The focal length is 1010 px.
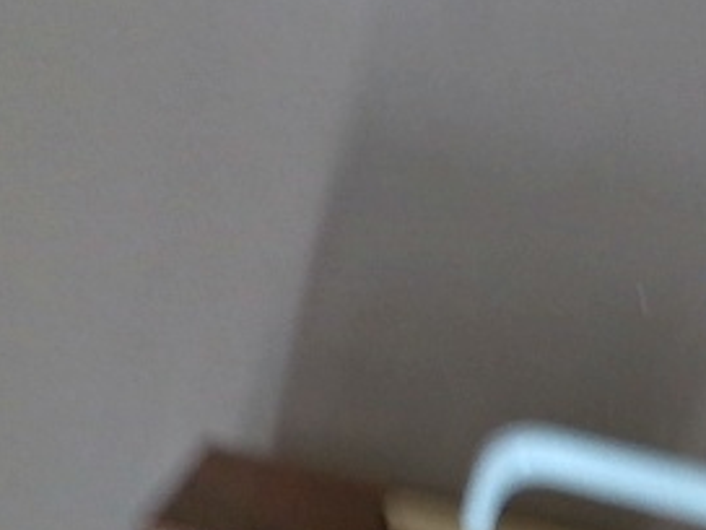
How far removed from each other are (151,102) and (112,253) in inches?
2.44

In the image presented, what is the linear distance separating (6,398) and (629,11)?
11.62 inches

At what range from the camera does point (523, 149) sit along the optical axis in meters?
0.394

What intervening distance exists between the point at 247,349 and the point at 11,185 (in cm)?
11.3

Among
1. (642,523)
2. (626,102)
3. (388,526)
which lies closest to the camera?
(388,526)

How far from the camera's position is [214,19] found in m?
0.399

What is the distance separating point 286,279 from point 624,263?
136 mm

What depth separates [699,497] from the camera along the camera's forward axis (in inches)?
10.72

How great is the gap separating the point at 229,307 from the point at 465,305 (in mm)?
96

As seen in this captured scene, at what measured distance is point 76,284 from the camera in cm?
42.0

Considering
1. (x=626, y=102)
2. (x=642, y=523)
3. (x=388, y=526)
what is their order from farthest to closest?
1. (x=642, y=523)
2. (x=626, y=102)
3. (x=388, y=526)

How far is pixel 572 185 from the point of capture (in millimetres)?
394

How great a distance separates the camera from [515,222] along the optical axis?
1.310 feet

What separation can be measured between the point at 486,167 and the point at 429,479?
13.2cm

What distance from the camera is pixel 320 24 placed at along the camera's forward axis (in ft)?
1.295

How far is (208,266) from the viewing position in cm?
41.5

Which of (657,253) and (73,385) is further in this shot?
(73,385)

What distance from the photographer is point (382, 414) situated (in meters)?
0.417

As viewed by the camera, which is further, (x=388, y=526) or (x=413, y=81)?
(x=413, y=81)

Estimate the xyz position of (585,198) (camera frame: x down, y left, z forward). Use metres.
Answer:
(-0.026, -0.092, 0.395)

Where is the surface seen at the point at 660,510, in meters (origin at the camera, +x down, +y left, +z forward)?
(0.104, -0.131, 0.409)

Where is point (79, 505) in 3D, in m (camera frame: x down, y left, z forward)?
(0.103, 0.116, 0.435)
